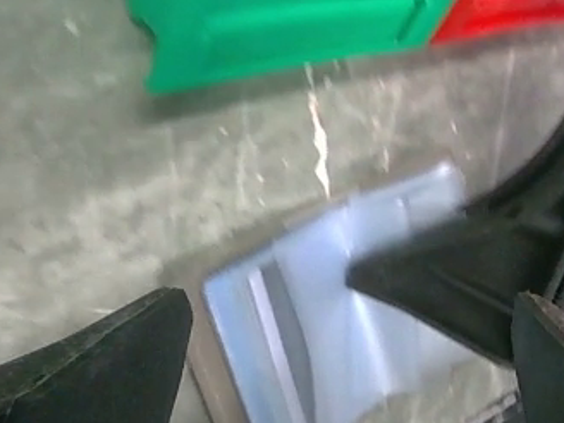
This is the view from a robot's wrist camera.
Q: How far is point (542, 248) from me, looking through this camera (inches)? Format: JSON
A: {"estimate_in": 9.8}
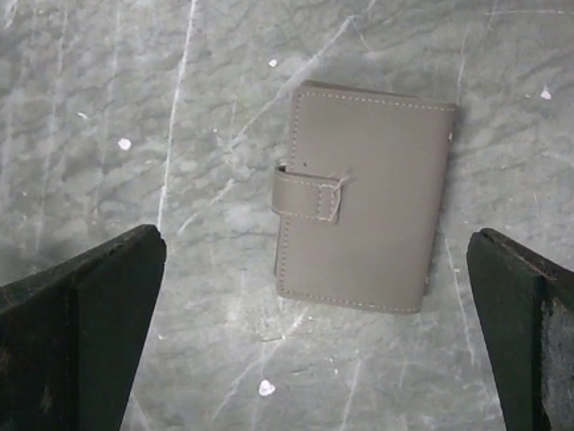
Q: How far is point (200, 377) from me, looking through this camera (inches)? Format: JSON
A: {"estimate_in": 12.6}
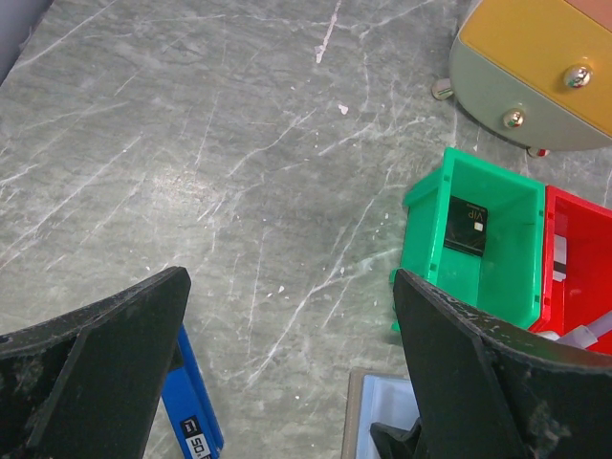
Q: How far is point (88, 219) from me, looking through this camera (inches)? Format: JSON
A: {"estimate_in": 13.5}
